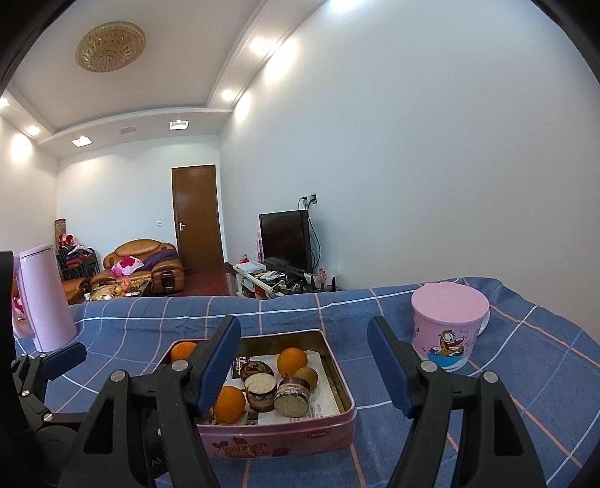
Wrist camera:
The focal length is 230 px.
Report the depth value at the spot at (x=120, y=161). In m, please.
3.013m.

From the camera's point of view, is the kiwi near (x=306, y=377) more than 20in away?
No.

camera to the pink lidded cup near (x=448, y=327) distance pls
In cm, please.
20.0cm.

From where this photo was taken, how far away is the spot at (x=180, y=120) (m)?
3.010m.

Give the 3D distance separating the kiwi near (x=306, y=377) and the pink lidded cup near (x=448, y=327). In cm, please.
16.2cm.

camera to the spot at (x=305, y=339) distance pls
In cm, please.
28.8cm.

